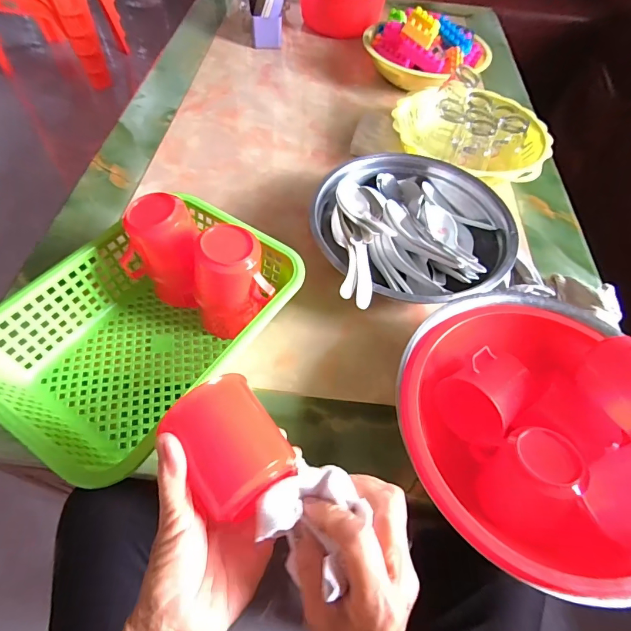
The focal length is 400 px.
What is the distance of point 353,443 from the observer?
42.3 centimetres

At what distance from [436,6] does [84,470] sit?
53.77 inches

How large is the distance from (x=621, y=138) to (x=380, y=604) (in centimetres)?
141.0

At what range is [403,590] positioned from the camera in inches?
9.14

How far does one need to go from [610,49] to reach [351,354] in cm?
168.4

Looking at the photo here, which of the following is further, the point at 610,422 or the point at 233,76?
the point at 233,76

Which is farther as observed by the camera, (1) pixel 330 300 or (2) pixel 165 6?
(2) pixel 165 6

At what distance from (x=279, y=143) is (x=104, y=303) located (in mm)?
411

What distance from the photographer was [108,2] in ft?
5.435

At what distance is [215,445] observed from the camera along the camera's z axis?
0.265 metres

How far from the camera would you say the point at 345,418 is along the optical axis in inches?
17.15

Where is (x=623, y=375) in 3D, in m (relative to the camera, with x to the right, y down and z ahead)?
(0.279, 0.054, 0.367)

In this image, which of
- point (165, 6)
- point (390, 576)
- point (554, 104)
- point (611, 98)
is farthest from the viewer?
point (165, 6)

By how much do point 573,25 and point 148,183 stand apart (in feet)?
5.641

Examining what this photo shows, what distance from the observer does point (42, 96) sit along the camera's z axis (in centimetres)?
171.3

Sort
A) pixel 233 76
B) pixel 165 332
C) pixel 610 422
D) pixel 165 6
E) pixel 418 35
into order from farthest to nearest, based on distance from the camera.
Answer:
pixel 165 6 → pixel 233 76 → pixel 418 35 → pixel 165 332 → pixel 610 422

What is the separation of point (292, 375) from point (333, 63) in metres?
0.762

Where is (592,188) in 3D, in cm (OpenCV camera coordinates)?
(88.0, -40.4, 128.5)

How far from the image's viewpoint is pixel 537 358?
414 millimetres

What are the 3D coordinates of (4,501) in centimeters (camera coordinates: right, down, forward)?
(-60.3, 36.0, 78.4)

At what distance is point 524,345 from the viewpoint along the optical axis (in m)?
0.424

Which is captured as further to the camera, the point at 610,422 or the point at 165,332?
the point at 165,332

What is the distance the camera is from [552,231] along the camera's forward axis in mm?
630
